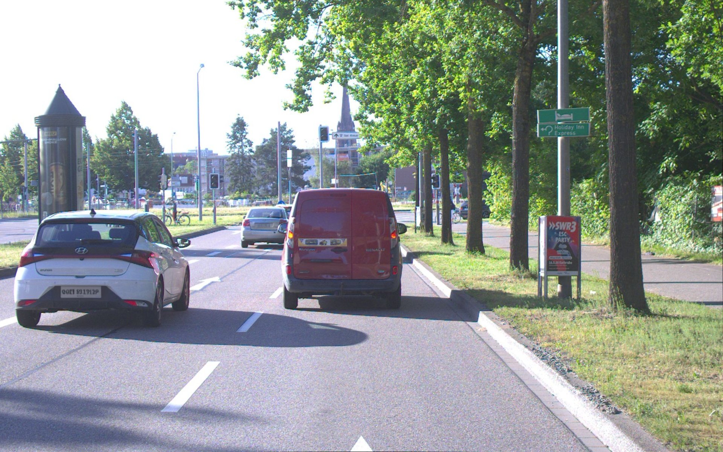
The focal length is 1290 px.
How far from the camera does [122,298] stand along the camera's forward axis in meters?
14.8

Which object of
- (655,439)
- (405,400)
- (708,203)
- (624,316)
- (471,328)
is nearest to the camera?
(655,439)

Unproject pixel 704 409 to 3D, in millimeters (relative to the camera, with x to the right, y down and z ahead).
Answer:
(2296, 1242, 8578)

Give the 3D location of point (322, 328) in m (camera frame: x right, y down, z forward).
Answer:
(-0.45, 1.32, 15.99)

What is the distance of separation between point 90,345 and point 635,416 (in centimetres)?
725

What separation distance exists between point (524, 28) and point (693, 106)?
9.81 m

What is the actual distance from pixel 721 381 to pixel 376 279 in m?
8.35

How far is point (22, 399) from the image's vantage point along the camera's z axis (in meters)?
10.1

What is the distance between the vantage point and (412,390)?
35.0 ft

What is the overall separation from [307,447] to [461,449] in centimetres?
97

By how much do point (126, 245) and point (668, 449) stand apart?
8.69m

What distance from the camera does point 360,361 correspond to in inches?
497

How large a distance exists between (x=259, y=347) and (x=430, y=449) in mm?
5941

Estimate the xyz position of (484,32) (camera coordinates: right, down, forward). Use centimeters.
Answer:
(261, -392, 2699)

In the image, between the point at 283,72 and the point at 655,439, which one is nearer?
the point at 655,439

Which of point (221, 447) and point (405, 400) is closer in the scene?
point (221, 447)

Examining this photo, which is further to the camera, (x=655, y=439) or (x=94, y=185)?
(x=94, y=185)

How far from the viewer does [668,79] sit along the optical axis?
31695 mm

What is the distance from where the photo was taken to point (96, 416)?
30.6ft

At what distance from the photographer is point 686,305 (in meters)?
17.3

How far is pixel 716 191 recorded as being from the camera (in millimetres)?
31433

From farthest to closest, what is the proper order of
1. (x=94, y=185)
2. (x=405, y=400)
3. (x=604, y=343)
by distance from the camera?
(x=94, y=185) > (x=604, y=343) > (x=405, y=400)

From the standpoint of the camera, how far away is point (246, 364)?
40.5ft
